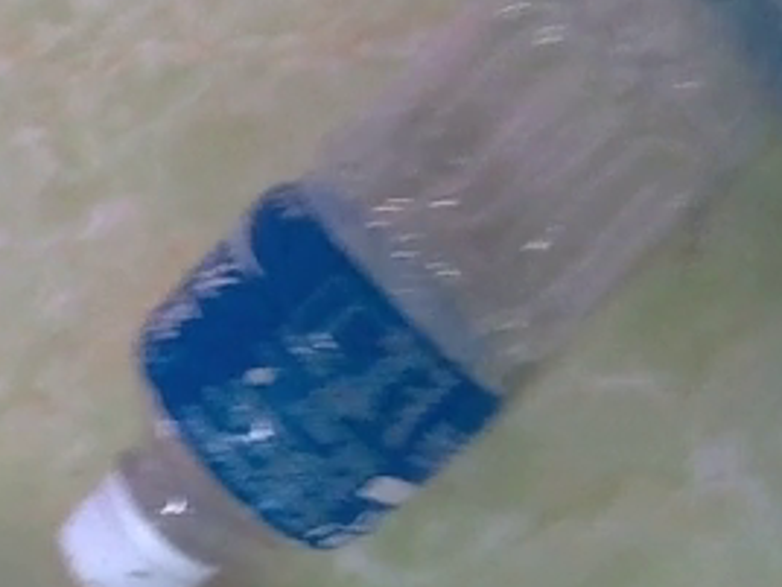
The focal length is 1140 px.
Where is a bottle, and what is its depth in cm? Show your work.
Location: (395, 290)
Edges: (303, 178), (516, 390)
Size in the image = √((516 - 303)² + (390 - 178)²) = 301 px
Physical size ≈ 5.8 cm
Distance from the camera = focal length × physical size / size in the image = 1140 × 5.8 / 301 = 22.0 cm
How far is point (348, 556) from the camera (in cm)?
25.3
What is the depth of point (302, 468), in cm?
20.9
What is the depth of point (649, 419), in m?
0.232
